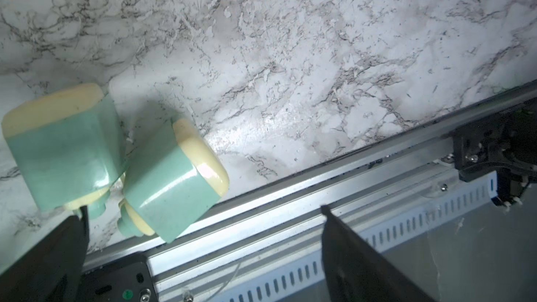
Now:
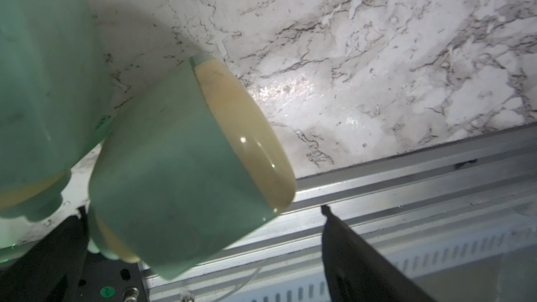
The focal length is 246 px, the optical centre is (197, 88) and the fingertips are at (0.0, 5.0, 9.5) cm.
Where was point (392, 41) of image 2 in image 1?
[295, 90]
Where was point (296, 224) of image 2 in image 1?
[261, 225]
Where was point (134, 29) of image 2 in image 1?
[136, 105]
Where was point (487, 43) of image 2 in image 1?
[357, 83]
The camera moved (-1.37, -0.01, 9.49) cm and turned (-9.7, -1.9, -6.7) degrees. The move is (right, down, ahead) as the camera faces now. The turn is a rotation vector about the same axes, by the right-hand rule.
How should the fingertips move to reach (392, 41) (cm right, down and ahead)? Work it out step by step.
Same point in image 1: (295, 90)
Lens distortion: small
Without the rotation = (295, 90) rotated by (9.7, 1.9, 6.7) degrees = (307, 60)
Disparity in x = 307 - 392 = -85 px
Pixels from centre = 307 - 197 = 110 px
Depth = (focal length * move right - pixels from centre * move ahead) / disparity = (246 * (-1.37) - 110 * 9.49) / (-85) = (-337.02 - 1043.9) / (-85) = -1380.92 / (-85) = 16.2 cm
Right of the camera = (x - centre x) * depth / focal length = (392 - 197) * 16.2 / 246 = 12.8 cm
Down from the camera = (y - centre y) * depth / focal length = (41 - 88) * 16.2 / 246 = -3.1 cm
Offset = (right, down, depth) - fingertips = (12.8, -3.1, 16.2) - (0.0, 5.0, 9.5) = (12.8, -8.1, 6.7) cm
Between the fingers? no
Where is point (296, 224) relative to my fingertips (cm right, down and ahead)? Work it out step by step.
Same point in image 1: (261, 225)
Lens distortion: small
Without the rotation = (261, 225) rotated by (9.7, 1.9, 6.7) degrees = (252, 182)
Disparity in x = 252 - 296 = -44 px
Pixels from centre = 252 - 197 = 55 px
Depth = (focal length * move right - pixels from centre * move ahead) / disparity = (246 * (-1.37) - 55 * 9.49) / (-44) = (-337.02 - 521.95) / (-44) = -858.97 / (-44) = 19.5 cm
Right of the camera: about 7.8 cm
Down from the camera: about 10.1 cm
Offset = (right, down, depth) - fingertips = (7.8, 10.1, 19.5) - (0.0, 5.0, 9.5) = (7.8, 5.1, 10.0) cm
Between the fingers? no
